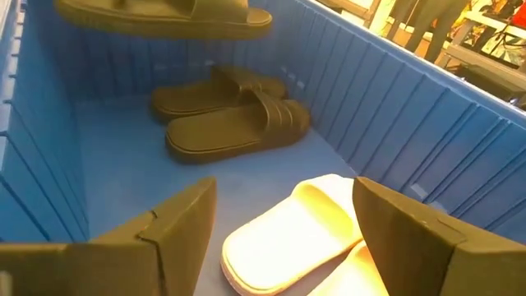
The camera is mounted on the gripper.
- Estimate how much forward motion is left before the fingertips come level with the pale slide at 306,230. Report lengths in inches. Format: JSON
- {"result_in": 6.6}
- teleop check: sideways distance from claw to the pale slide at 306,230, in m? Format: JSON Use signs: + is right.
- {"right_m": 0.042}
